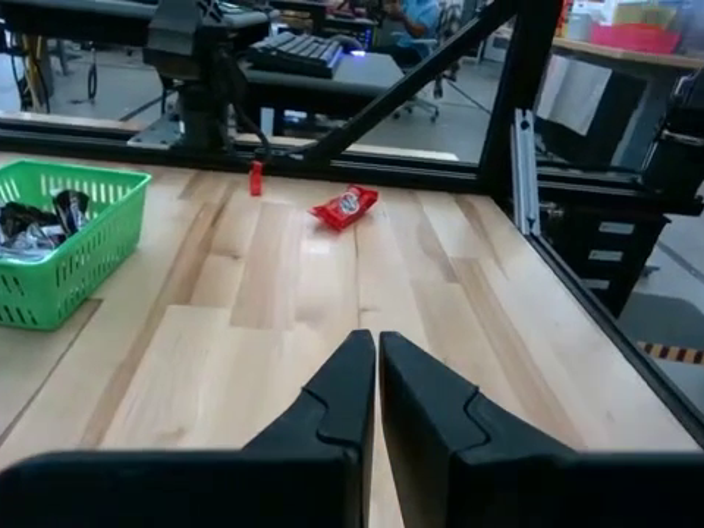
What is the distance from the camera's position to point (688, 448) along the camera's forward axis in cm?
26.7

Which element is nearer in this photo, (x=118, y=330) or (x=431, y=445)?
(x=431, y=445)

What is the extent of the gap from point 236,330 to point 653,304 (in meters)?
2.323

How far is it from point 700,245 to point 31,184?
11.023 ft

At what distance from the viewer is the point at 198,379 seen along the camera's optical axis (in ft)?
0.865

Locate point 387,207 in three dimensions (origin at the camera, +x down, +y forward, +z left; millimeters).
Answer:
(-63, 530, -39)

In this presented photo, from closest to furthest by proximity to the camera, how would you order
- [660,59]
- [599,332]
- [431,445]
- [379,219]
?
1. [431,445]
2. [599,332]
3. [379,219]
4. [660,59]

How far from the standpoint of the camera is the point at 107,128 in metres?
0.598

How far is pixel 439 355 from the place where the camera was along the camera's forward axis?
1.020 ft

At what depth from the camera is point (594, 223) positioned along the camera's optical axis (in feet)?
2.029

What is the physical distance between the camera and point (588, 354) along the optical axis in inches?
13.16

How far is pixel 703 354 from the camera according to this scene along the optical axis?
1849mm

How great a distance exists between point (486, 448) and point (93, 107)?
4.061m

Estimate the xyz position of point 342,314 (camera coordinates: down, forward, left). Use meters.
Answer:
(0.036, 0.337, 0.007)

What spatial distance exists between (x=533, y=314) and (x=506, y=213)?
220 mm

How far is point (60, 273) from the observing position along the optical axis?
0.876 ft

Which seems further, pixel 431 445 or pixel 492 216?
pixel 492 216

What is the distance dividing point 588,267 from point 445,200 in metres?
0.233

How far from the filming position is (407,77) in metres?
0.534

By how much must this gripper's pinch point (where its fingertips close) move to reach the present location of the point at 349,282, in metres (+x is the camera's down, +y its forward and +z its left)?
(-0.005, 0.268, 0.008)

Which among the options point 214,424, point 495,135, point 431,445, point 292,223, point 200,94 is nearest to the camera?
point 431,445

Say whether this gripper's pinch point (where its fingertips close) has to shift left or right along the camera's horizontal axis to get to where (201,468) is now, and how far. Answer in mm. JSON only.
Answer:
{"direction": "left", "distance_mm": 17}

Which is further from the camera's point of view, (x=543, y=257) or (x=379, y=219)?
(x=379, y=219)

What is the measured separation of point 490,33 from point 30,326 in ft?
1.657

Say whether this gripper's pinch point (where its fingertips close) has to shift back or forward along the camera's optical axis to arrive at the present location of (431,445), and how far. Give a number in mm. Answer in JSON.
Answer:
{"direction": "back", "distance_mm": 42}

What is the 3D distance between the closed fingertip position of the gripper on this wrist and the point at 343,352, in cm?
1.9

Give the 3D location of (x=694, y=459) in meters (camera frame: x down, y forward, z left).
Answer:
(0.015, 0.036, -0.026)
